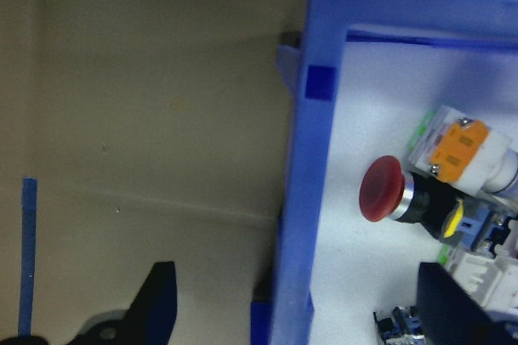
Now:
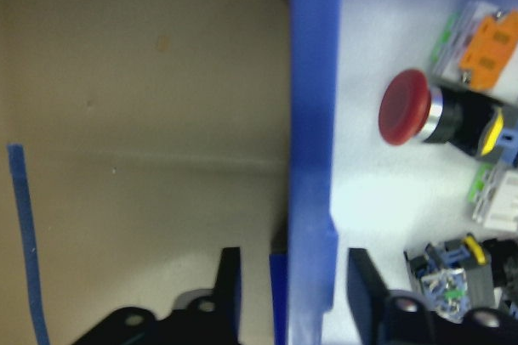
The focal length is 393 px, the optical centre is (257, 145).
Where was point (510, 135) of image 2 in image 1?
[470, 223]
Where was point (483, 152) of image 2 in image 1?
[445, 236]
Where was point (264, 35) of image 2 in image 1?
[267, 106]
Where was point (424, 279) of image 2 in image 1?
[388, 341]
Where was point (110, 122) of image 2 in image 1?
[120, 167]
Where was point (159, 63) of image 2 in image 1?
[172, 120]
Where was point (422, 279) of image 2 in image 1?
[387, 341]
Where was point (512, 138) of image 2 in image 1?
[471, 225]
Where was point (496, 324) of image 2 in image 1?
on the gripper
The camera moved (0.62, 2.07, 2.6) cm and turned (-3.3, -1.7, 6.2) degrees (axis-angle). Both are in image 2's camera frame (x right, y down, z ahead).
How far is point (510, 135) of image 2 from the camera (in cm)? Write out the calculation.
In image 1: (470, 223)
Lens distortion: small
Corrected for the turn = (470, 223) rotated by (3.3, 1.7, -6.2) degrees = (490, 177)
Disparity in y = 177 − 135 = 42 px
Pixels from centre = 177 − 145 = 32 px
Depth = (focal length × move down − pixels from centre × move ahead) ÷ disparity = (393 × 2.07 − 32 × 2.6) ÷ 42 = (813.51 − 83.2) ÷ 42 = 730.31 ÷ 42 = 17.4 cm
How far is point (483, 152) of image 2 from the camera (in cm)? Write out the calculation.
In image 1: (445, 236)
Lens distortion: small
Corrected for the turn = (445, 236) rotated by (3.3, 1.7, -6.2) degrees = (465, 192)
Disparity in y = 192 − 152 = 40 px
Pixels from centre = 192 − 145 = 47 px
Depth = (focal length × move down − pixels from centre × move ahead) ÷ disparity = (393 × 2.07 − 47 × 2.6) ÷ 40 = (813.51 − 122.2) ÷ 40 = 691.31 ÷ 40 = 17.3 cm
